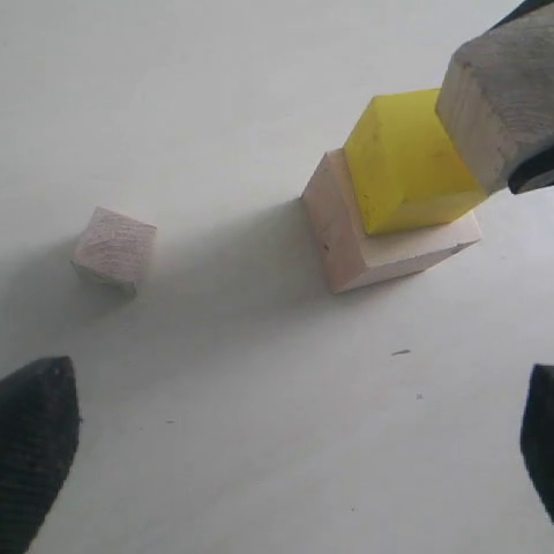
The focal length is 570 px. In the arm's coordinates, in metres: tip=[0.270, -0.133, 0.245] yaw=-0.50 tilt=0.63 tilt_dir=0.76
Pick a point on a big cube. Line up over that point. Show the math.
Big cube: pixel (380, 231)
Spot straight below the gripper: (216, 395)
Gap right in the picture ≈ 0.085 m
Gap up in the picture ≈ 0.093 m
Picture right, in the arm's axes = (cos(yaw), sin(yaw)) = (cos(-0.50), sin(-0.50)) = (0.878, -0.479)
Picture up, in the arm's axes = (-sin(yaw), cos(yaw)) = (0.479, 0.878)
Move = gap right × picture right + gap up × picture up = 0.085 × (0.878, -0.479) + 0.093 × (0.479, 0.878) = (0.119, 0.041) m
Target = tip + move = (0.270, -0.133) + (0.119, 0.041) = (0.389, -0.092) m
Length of the move = √(0.119² + 0.041²) = 0.126 m
Lined up before moving (within 0.02 m)? 0.126 ≥ 0.02, so no
